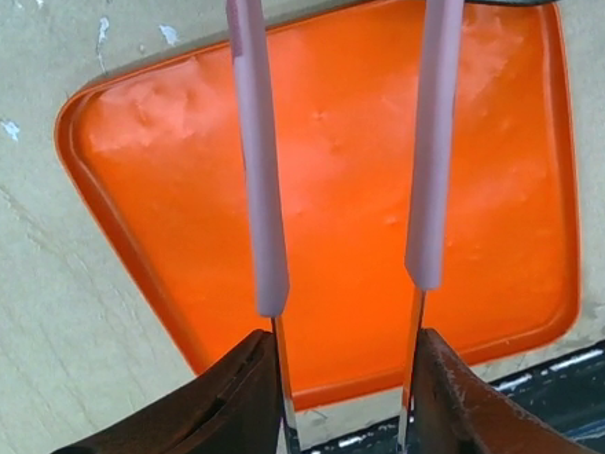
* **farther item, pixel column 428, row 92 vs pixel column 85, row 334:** pixel column 85, row 334
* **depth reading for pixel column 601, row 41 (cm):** 21.2
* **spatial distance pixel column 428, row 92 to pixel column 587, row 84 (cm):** 14.1
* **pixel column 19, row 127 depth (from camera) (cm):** 23.3
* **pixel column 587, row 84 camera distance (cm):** 22.2
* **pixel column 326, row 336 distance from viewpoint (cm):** 29.0
